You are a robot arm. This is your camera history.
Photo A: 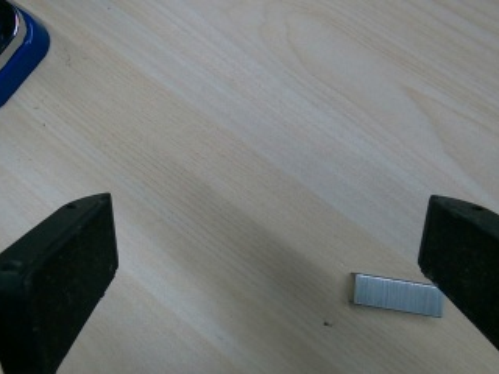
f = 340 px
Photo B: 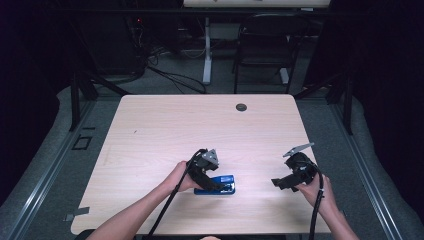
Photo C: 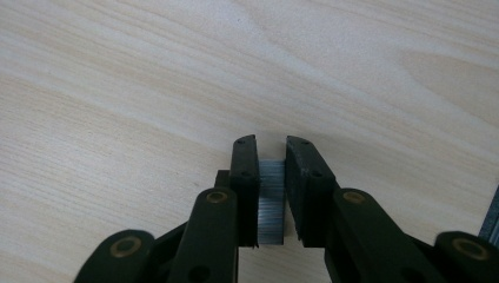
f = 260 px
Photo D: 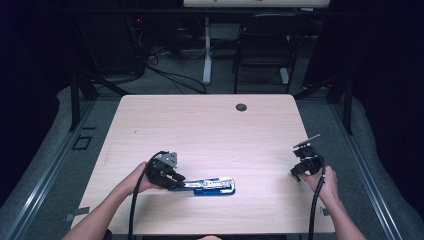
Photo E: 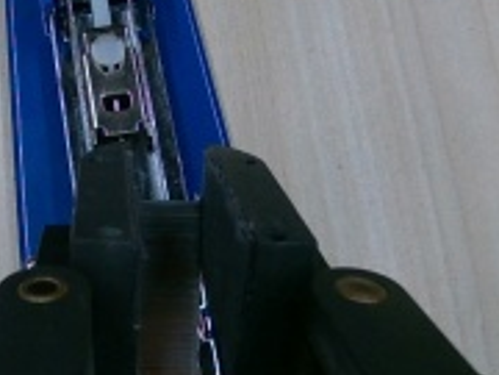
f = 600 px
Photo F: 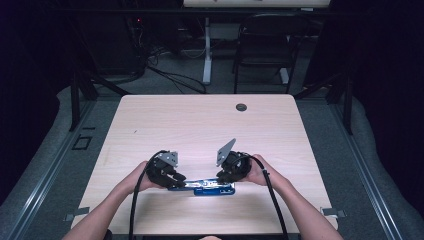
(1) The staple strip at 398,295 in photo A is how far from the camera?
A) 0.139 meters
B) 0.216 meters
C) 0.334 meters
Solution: A) 0.139 meters
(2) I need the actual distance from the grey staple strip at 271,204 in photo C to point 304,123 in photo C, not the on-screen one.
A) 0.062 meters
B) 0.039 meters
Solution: B) 0.039 meters
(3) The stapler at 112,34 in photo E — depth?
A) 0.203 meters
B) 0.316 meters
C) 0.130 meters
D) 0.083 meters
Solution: C) 0.130 meters
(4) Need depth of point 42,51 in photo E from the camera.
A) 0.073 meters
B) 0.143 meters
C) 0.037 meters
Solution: B) 0.143 meters
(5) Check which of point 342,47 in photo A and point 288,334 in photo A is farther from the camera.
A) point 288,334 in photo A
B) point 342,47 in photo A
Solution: B) point 342,47 in photo A
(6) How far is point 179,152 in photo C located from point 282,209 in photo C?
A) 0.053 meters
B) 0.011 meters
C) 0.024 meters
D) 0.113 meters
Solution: A) 0.053 meters
